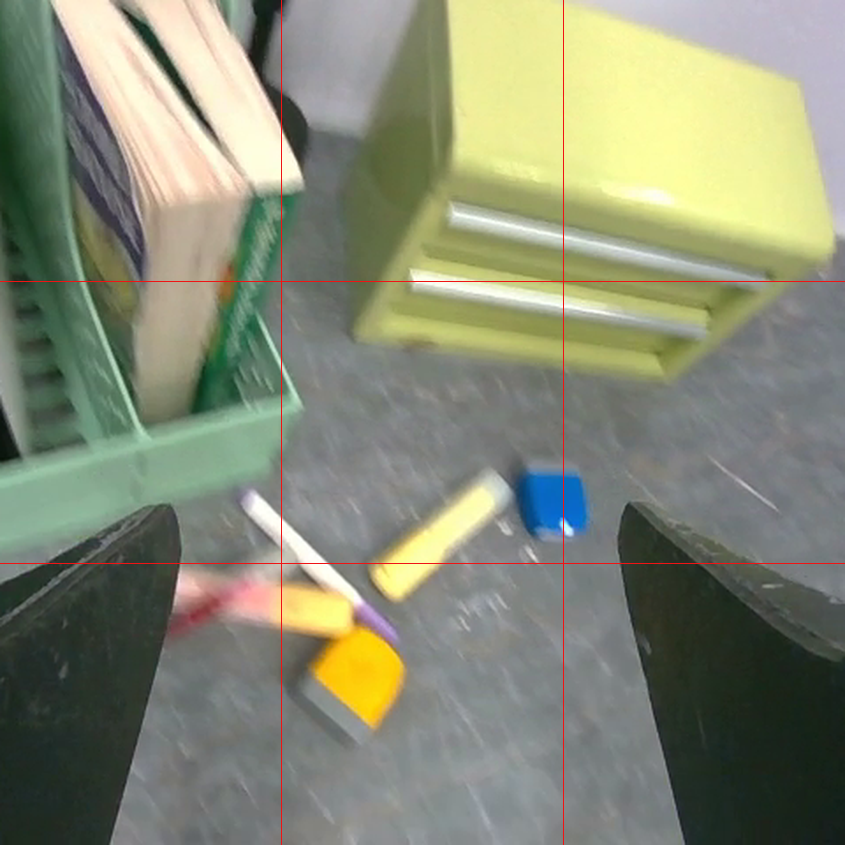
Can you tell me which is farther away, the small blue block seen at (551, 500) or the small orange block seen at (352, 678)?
The small blue block
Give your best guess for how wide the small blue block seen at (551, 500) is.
Approx. 0.047m
